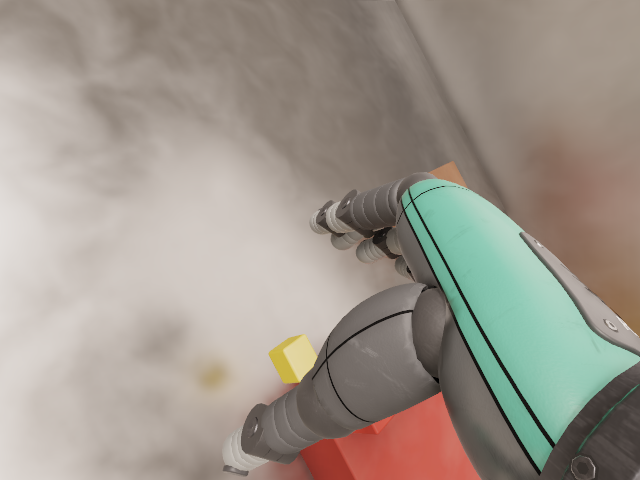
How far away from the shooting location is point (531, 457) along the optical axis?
0.07 metres

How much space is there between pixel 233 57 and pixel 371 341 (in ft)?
1.34

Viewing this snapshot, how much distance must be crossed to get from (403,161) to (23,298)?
0.45 meters

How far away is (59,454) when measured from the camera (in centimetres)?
24.3

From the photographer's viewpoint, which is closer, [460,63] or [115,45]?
[115,45]

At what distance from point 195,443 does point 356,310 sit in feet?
0.79

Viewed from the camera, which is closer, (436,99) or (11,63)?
(11,63)

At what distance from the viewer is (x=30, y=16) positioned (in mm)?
314

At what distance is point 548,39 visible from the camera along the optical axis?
22.38 inches

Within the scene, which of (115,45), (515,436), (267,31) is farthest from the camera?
(267,31)

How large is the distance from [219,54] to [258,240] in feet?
0.67

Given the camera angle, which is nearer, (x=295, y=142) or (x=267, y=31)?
(x=295, y=142)

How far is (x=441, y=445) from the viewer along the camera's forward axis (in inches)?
13.72

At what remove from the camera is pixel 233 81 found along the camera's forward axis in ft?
1.37

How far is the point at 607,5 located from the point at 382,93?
29.9 centimetres

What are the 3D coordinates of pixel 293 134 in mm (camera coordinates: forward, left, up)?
(446, 29, 117)

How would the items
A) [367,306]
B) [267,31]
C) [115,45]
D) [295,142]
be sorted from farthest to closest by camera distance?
[267,31] > [295,142] > [115,45] > [367,306]

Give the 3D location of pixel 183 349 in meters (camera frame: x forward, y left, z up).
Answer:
(0.304, 0.103, -0.083)

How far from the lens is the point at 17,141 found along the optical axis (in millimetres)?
282

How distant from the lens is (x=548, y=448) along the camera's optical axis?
0.07 meters

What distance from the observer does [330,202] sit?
8.12 inches

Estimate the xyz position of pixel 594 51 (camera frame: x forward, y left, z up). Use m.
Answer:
(0.540, -0.368, 0.252)

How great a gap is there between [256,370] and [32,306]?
0.542 ft
